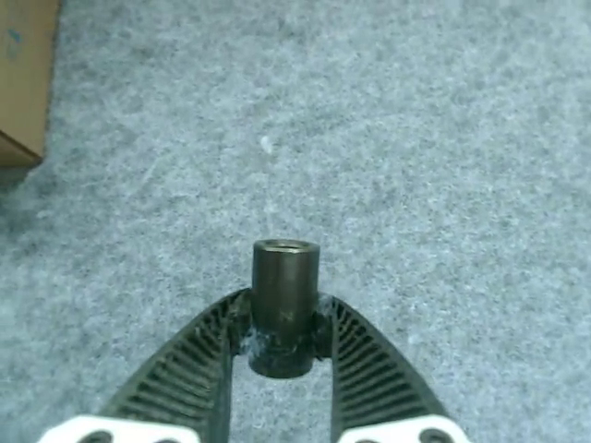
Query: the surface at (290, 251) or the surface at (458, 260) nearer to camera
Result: surface at (290, 251)
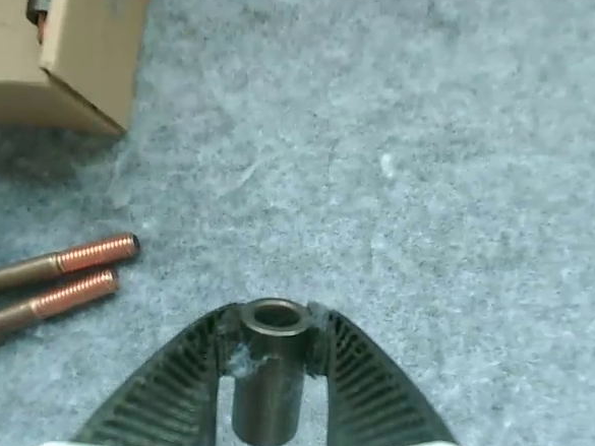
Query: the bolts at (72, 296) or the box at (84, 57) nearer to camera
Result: box
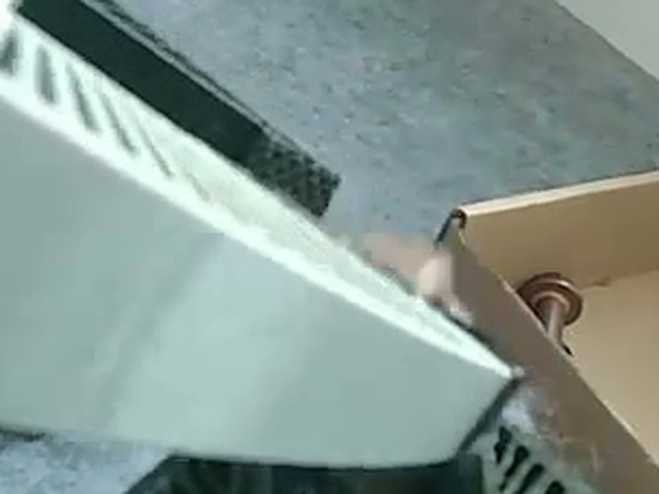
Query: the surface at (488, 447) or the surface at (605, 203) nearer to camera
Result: surface at (488, 447)
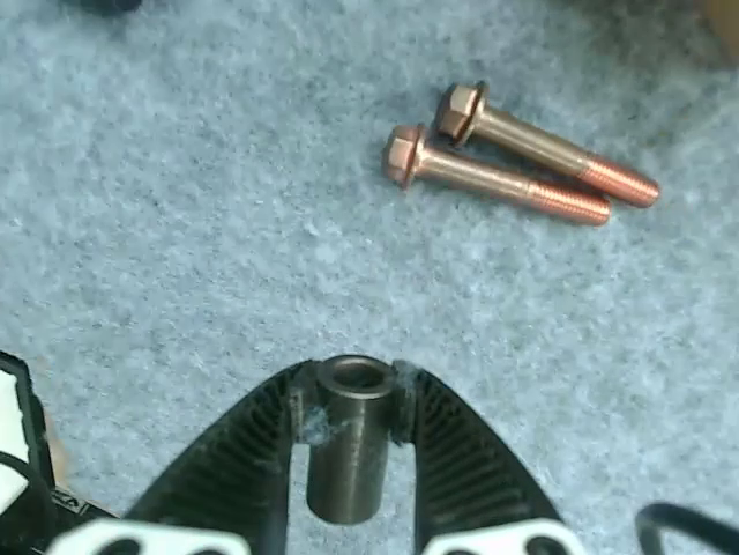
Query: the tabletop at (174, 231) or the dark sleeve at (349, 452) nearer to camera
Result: dark sleeve
